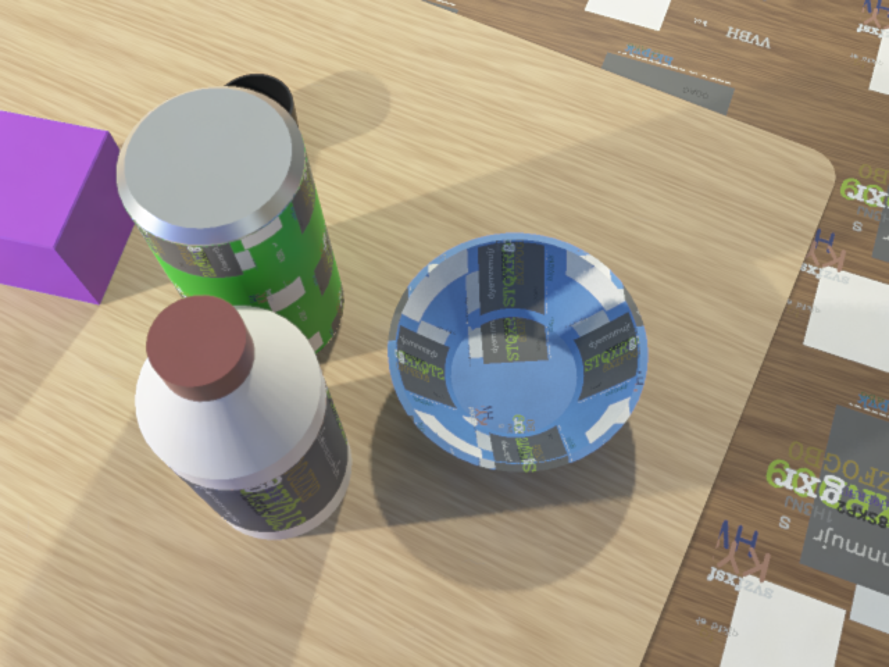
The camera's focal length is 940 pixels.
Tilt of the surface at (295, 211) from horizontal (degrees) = 90
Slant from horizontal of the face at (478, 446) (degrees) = 55
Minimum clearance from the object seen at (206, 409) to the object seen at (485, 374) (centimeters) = 2.5
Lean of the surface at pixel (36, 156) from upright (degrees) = 90
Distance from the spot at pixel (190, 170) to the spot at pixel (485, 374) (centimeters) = 16.0
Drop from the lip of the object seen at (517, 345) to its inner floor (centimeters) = 3.2
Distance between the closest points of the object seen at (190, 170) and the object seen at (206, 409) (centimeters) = 1.1
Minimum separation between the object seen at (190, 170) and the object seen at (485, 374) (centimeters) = 2.8
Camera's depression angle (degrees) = 66
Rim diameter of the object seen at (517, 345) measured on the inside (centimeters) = 10.1
